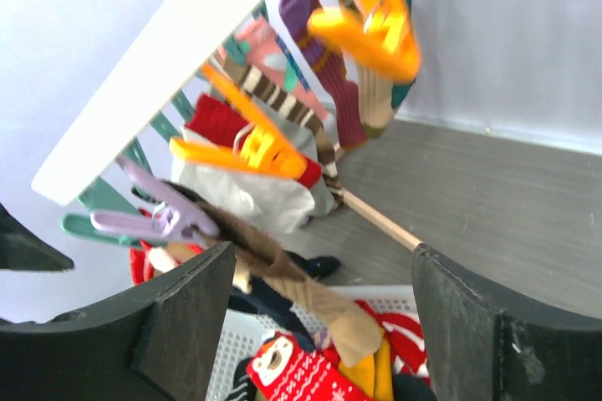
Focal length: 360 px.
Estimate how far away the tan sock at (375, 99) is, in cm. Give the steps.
True span ≈ 4.6 cm
Edge pixels: (358, 101), (390, 99)
Span in pixels = √((390 - 358)² + (101 - 99)²) = 32 px
Distance = focal length × true span / span in pixels = 360 × 4.6 / 32 = 51.7 cm
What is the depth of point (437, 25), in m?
0.535
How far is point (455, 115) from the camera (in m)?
0.658
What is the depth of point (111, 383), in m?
0.065
